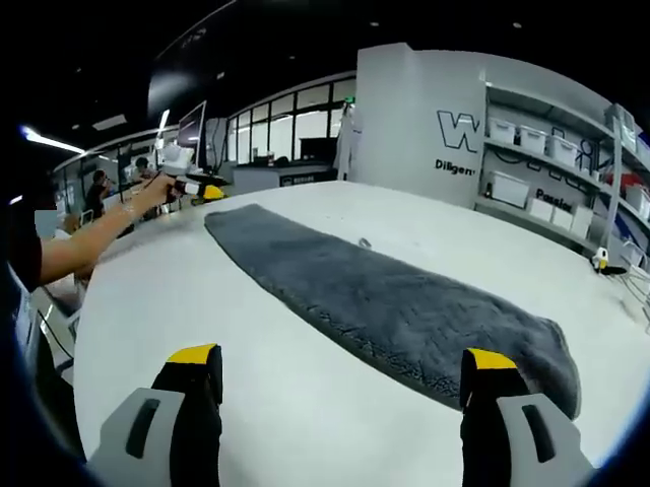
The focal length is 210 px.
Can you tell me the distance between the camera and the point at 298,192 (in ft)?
2.76

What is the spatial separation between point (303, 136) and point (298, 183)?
2311 mm

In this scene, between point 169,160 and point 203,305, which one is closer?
point 203,305

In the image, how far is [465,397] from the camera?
0.07 meters

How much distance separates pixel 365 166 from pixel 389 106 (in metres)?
0.92

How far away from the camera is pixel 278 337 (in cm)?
19.7

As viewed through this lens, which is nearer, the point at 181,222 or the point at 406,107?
the point at 181,222

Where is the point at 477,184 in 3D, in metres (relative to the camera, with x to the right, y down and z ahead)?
(1.493, -0.730, 1.840)

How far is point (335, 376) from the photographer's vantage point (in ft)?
0.53

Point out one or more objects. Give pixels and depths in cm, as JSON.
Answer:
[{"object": "towel", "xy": [386, 304], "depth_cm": 23.6}]

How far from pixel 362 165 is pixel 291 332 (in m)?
2.84

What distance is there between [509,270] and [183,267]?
613mm

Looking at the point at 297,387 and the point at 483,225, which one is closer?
the point at 297,387

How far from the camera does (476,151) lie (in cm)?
186.3

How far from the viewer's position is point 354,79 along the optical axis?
2838 mm

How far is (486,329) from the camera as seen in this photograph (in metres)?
0.19

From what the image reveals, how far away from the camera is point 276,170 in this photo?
215.4cm

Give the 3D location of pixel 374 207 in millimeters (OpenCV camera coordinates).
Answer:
(119, -145, 667)
